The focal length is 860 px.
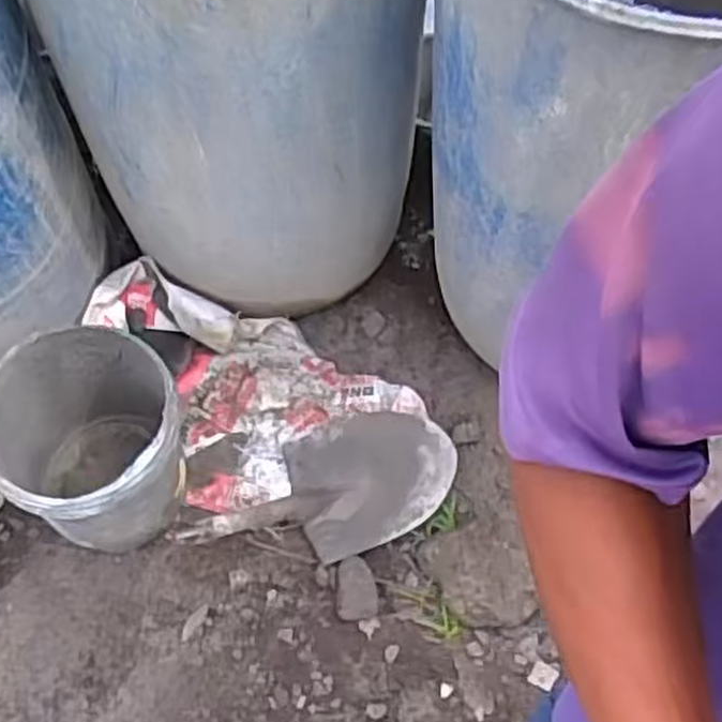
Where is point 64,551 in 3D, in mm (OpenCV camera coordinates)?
(-509, 325, 1437)

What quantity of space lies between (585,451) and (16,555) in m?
1.302

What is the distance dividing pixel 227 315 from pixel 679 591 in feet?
4.047

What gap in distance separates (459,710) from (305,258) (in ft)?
2.489

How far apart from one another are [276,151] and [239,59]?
168mm

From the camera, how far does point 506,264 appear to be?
1.196 metres

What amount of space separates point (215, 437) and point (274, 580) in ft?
0.922

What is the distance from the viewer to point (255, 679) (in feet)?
4.395

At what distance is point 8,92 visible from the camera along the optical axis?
3.580 ft

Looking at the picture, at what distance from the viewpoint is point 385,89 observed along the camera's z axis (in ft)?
4.045

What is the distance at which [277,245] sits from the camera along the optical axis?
4.552ft

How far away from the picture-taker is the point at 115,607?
1398 mm

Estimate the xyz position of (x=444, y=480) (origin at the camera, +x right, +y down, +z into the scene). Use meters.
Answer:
(0.136, 0.201, 1.451)

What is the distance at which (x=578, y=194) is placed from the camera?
0.962 m

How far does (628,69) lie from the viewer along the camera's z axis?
809 millimetres

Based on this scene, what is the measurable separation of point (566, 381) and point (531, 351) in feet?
0.061

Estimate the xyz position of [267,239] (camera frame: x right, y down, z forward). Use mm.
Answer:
(-153, -195, 1364)

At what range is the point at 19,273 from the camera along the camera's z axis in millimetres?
1267
